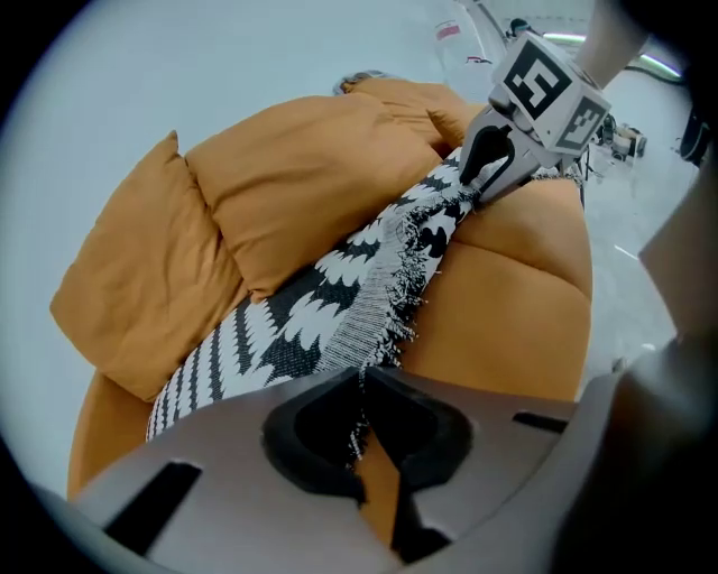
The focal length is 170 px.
Which is the closer of the two, the point at (390,144) or the point at (235,178)?
the point at (235,178)
Which is the closer of the two, the point at (213,332) or the point at (466,230)?
the point at (466,230)
Which is the closer of the two, the point at (466,228) or the point at (405,142)?
the point at (466,228)
Compute the depth of the point at (281,192) in camera coordinates.
approximately 215 millimeters
